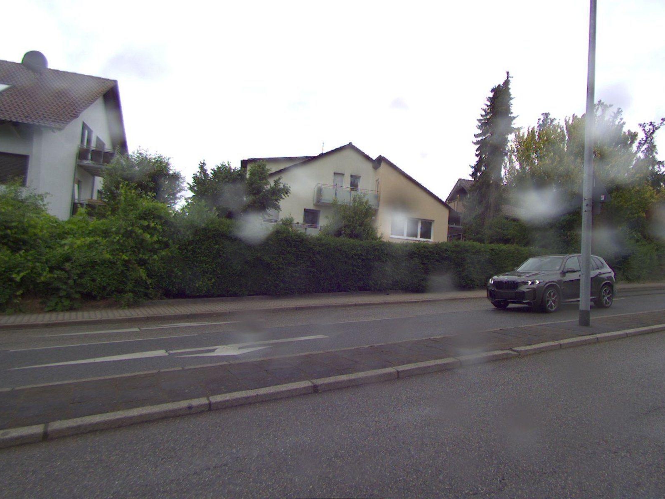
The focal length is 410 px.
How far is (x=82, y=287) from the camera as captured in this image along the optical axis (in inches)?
462

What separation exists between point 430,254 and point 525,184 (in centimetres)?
1400

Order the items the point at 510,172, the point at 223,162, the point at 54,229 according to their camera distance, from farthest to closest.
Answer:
the point at 510,172 > the point at 223,162 > the point at 54,229

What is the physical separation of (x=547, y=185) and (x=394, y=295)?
15.6 metres

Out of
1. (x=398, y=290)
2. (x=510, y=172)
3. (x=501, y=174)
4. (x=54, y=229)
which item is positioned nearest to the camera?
(x=54, y=229)

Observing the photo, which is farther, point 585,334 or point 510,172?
point 510,172

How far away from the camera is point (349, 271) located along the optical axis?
1672 cm

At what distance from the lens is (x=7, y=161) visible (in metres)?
18.4

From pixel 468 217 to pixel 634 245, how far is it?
460 inches

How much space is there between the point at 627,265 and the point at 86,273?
3268 centimetres

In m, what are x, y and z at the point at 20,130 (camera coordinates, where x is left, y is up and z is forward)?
(13.88, 5.10, 18.30)

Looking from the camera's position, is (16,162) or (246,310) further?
(16,162)

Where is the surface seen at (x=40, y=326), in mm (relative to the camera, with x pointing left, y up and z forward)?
(6653, -1690, 9329)

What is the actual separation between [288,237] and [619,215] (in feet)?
81.7

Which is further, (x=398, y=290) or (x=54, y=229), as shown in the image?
(x=398, y=290)

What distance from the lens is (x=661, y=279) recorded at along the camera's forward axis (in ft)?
96.7

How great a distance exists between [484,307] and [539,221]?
1420 centimetres

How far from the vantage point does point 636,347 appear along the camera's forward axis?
7041 mm

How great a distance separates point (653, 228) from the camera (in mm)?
33312

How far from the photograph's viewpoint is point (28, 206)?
11.5m

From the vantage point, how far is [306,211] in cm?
2932

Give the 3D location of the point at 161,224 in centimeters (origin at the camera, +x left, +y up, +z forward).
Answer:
(549, 77, 1314)

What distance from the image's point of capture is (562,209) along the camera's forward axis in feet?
79.4
